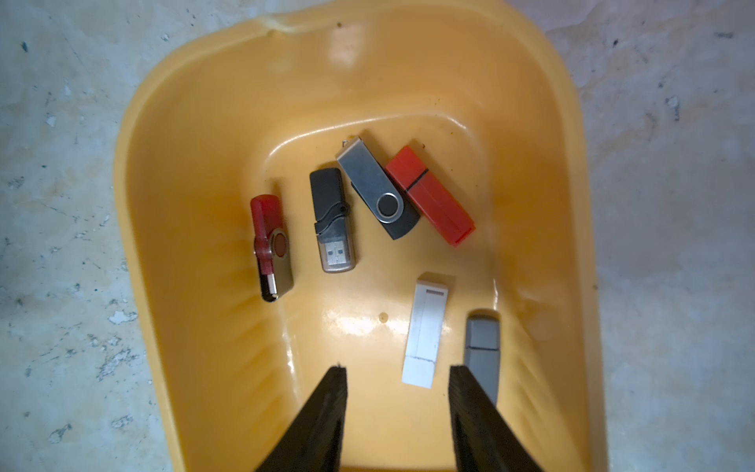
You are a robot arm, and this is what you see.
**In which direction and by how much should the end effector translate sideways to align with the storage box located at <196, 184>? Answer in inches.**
Should be 3.5in to the left.

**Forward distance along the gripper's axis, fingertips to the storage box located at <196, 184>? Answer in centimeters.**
The storage box located at <196, 184>: 5.3cm.

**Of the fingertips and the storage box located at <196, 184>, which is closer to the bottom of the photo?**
The fingertips are nearer the bottom of the photo than the storage box located at <196, 184>.

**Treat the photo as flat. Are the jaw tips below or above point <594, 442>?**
In the photo, the jaw tips are above point <594, 442>.

